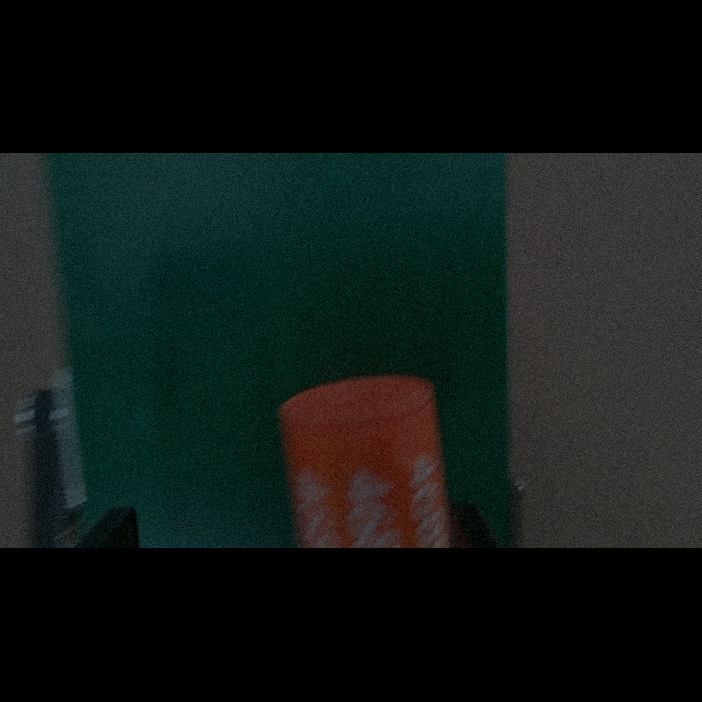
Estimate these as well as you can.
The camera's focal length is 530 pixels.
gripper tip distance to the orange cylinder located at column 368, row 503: 28mm
